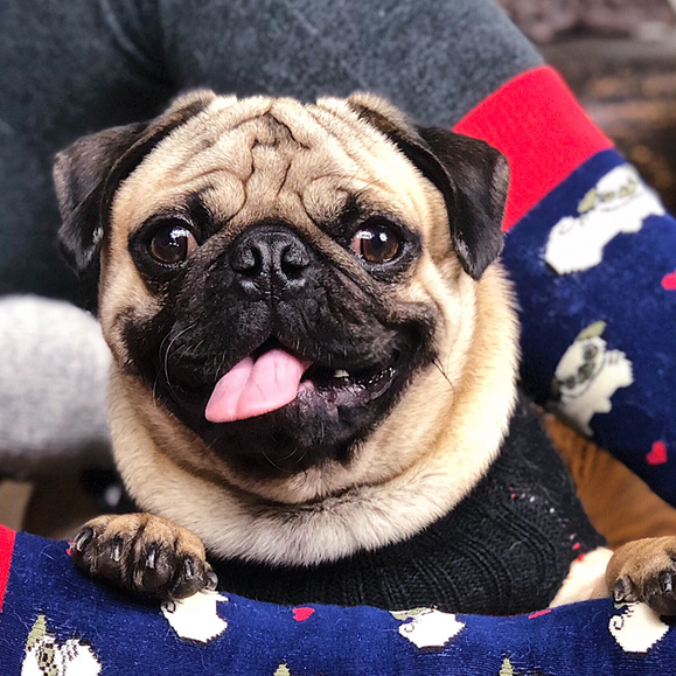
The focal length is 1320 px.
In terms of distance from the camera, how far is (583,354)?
1.04 meters

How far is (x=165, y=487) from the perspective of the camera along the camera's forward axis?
96cm

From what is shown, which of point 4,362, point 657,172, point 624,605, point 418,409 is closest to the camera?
point 624,605

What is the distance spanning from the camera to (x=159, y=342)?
2.95 feet

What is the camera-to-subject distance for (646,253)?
3.37 ft

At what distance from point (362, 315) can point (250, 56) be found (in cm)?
32

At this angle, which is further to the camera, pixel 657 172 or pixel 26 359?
pixel 657 172

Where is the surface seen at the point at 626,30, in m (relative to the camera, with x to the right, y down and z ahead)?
(0.55, -0.58, 2.50)

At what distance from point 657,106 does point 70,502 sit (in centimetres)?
112

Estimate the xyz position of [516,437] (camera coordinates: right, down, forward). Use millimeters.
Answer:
(134, 75, 986)

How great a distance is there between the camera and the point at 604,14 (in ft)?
8.15

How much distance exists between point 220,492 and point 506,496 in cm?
21

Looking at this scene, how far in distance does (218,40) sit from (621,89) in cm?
118

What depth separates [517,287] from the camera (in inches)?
41.7

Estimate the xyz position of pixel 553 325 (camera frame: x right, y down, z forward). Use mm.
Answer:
(172, -10, 1045)

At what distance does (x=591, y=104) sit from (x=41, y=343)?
1.18 meters

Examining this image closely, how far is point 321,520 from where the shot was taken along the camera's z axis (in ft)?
3.13

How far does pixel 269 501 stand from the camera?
95 centimetres

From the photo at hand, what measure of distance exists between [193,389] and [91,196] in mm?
157

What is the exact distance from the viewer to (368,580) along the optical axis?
914mm

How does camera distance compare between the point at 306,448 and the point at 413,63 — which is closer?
the point at 306,448

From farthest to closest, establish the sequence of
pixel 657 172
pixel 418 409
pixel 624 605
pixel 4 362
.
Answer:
pixel 657 172 > pixel 4 362 > pixel 418 409 > pixel 624 605

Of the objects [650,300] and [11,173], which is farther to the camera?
[11,173]
